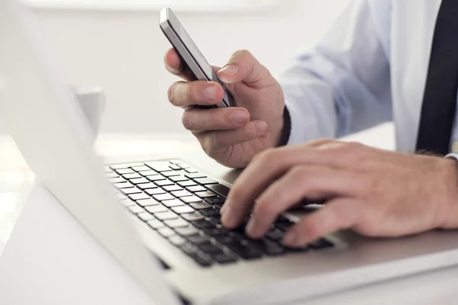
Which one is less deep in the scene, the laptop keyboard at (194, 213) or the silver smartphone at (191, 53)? The laptop keyboard.
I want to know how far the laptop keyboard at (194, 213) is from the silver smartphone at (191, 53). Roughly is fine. Approximately 19 cm.
